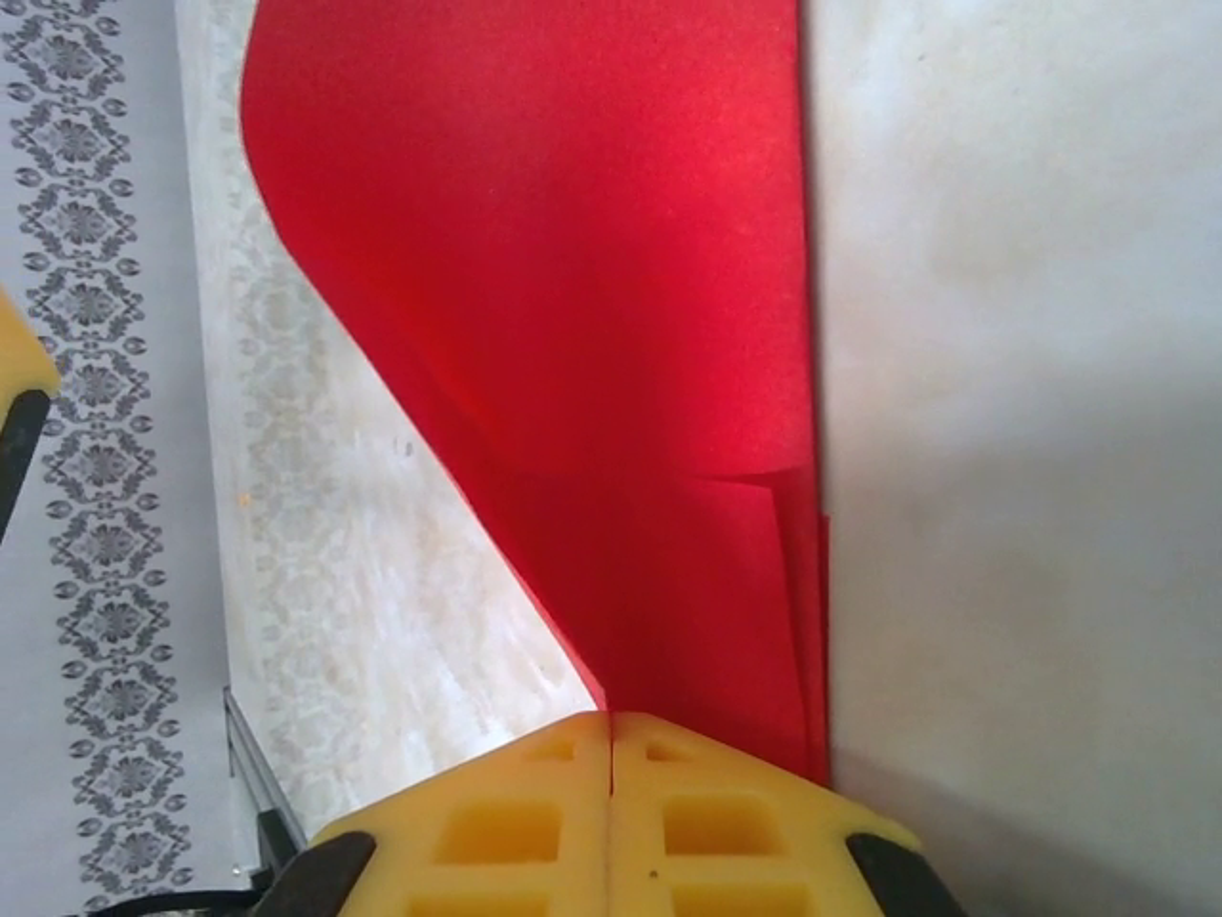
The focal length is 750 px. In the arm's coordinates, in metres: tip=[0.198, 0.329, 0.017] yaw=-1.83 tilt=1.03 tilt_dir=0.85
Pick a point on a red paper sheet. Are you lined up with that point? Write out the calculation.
Red paper sheet: pixel (537, 199)
Spot straight below the gripper: (686, 729)
Offset right in the picture ≈ -0.017 m
Offset up in the picture ≈ 0.071 m
Picture right, in the arm's axes = (cos(yaw), sin(yaw)) = (cos(-1.83), sin(-1.83)) = (-0.256, -0.967)
Picture up, in the arm's axes = (-sin(yaw), cos(yaw)) = (0.967, -0.256)
Move = offset right × picture right + offset up × picture up = -0.017 × (-0.256, -0.967) + 0.071 × (0.967, -0.256) = (0.073, -0.002) m
Goal = tip + move = (0.198, 0.329) + (0.073, -0.002) = (0.271, 0.327) m
Distance to move = √(0.073² + (-0.002)²) = 0.073 m
Lined up (within 0.02 m)? 0.073 ≥ 0.02, so no
